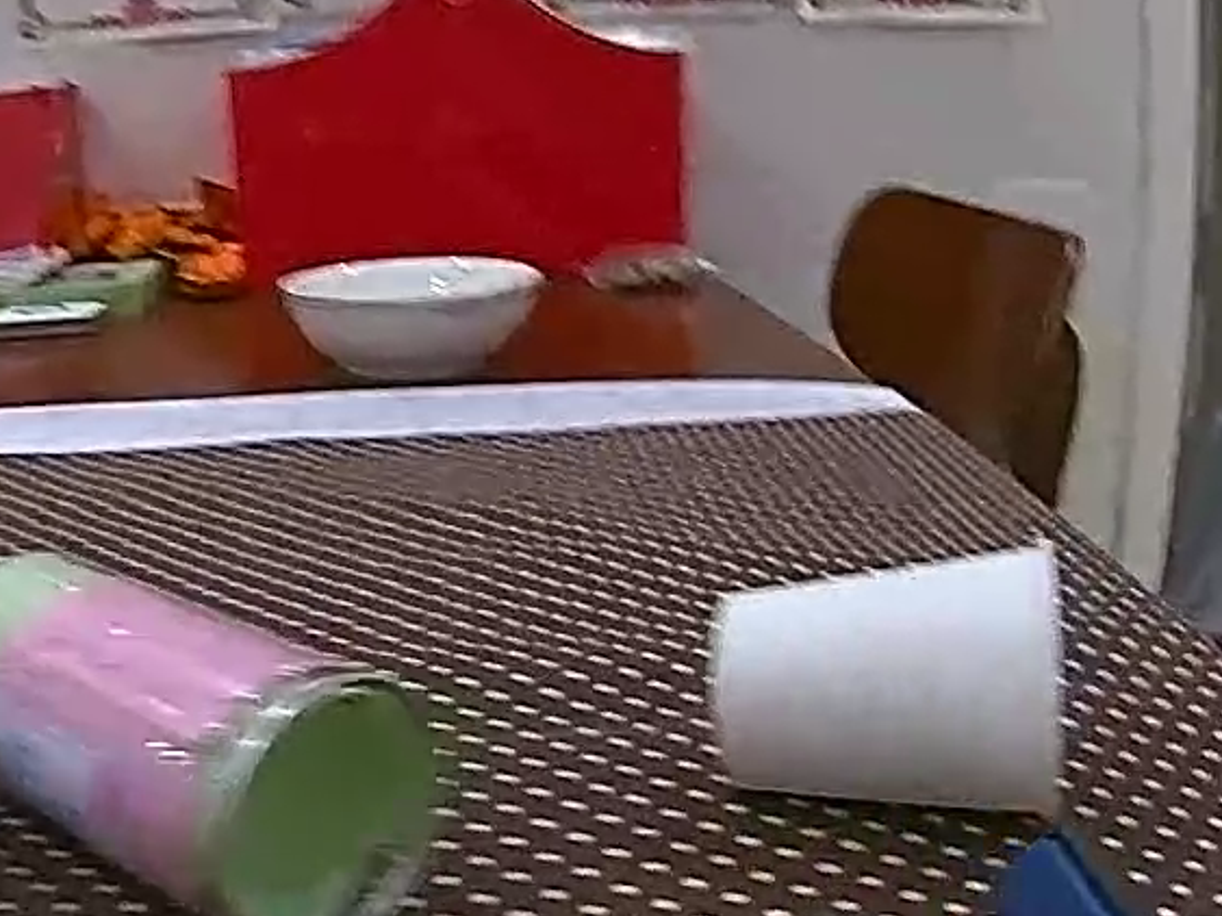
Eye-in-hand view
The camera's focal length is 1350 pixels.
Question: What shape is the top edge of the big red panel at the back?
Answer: It curves upward toward a raised middle.

Question: Check whether the width of the white cup seen at [899, 687] is under 13cm. Write 1 for yes and 0 for no.
Answer: 1

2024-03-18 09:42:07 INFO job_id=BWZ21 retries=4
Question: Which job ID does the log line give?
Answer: BWZ21

Question: Of the white cup seen at [899, 687] and the bowl seen at [411, 311], which sits deeper in the scene? Reply in plain English.
Answer: The bowl is further away.

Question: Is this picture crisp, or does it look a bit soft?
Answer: A bit soft and blurry

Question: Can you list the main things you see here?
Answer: Bowl, white cup, pink and green canister, table, chairs, woven mat

